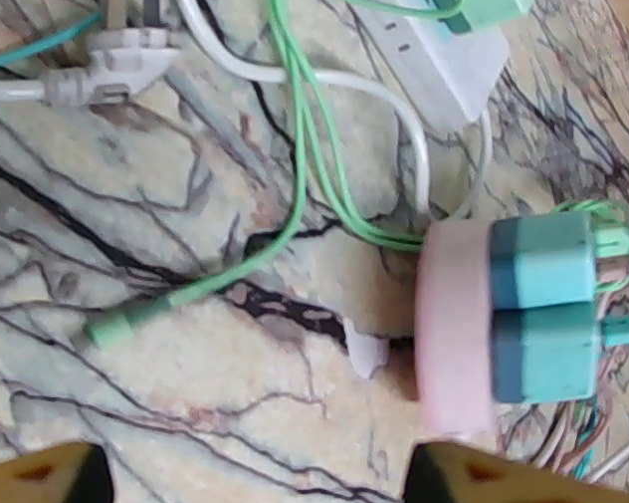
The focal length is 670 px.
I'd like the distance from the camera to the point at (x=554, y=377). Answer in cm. Approximately 26.8cm.
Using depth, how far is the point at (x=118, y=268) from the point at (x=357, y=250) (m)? Estimated: 0.120m.
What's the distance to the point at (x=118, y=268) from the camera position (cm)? The depth is 22.3cm.
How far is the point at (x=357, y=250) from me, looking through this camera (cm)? Estimated at 30.6cm.
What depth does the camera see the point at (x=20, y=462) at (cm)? I'd say 8.1cm.
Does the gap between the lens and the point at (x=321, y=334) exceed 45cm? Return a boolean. False
